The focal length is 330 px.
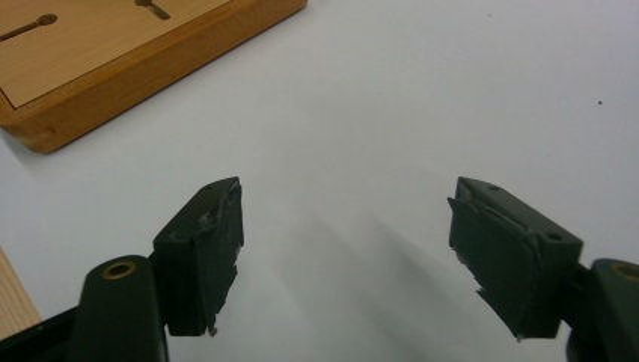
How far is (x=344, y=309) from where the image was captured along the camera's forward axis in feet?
0.379

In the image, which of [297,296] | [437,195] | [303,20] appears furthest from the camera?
[303,20]

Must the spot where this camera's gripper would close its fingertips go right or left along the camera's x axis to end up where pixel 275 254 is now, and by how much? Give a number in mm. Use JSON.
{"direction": "left", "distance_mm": 26}

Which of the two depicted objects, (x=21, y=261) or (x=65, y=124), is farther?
(x=65, y=124)

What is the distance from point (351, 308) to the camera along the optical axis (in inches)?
4.56

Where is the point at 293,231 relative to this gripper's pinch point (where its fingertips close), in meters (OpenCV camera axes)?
(-0.019, 0.014, 0.018)

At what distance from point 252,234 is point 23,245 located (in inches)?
3.50

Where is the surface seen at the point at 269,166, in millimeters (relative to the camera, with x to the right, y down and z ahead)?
(-22, -6, 145)

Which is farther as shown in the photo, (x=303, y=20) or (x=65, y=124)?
(x=303, y=20)

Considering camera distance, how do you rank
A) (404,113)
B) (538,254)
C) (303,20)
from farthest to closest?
(303,20) > (404,113) > (538,254)

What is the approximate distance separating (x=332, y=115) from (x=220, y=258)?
4.00 inches

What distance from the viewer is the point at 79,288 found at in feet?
0.388

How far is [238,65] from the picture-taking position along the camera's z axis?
178 mm

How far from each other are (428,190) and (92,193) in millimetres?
143

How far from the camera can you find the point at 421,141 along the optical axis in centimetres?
15.3

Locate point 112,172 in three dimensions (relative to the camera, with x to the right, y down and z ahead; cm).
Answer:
(-9.1, -0.3, 14.3)

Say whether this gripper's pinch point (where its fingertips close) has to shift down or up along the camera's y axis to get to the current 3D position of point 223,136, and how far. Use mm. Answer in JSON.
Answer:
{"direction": "up", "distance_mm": 27}

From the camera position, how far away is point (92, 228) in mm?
130

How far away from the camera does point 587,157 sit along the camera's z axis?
149 mm

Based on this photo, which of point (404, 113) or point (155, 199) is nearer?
point (155, 199)

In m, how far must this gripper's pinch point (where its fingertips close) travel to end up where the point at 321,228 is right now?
0.024

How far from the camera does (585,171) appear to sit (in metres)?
0.145

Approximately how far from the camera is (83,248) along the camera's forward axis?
126 millimetres

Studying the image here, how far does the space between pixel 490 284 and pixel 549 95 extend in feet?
0.452

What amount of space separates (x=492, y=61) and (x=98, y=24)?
0.680 feet

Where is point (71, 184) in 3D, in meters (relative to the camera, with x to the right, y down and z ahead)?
(-0.107, 0.002, 0.140)

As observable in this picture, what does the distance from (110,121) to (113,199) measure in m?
0.045
